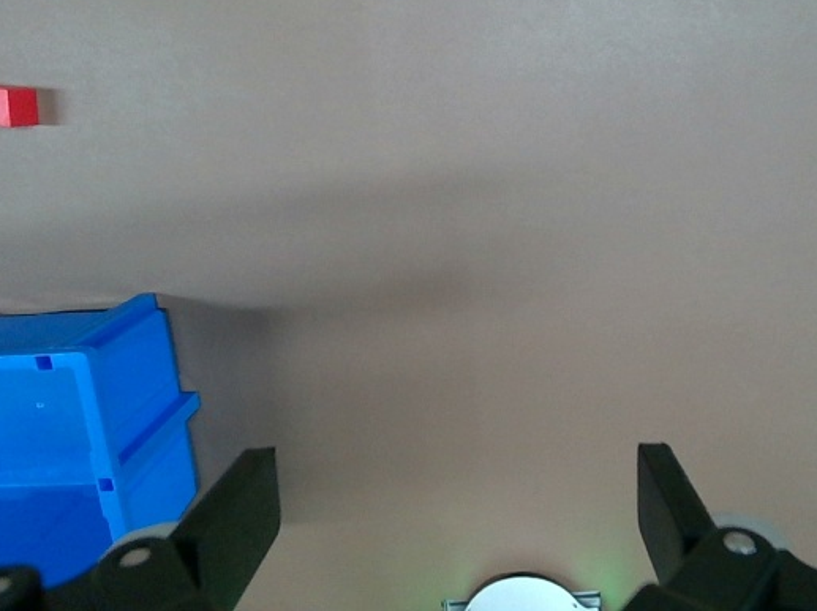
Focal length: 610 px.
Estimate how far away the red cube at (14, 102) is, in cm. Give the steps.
Physical size ~ 3.7 cm
Endpoints: (14, 87), (14, 127)
Size in the image = 127 - 87 = 40 px
Depth = focal length * physical size / size in the image = 610 * 3.7 / 40 = 56.4 cm
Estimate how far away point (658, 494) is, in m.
0.13
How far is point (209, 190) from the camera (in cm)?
61.1
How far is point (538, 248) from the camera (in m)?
0.61
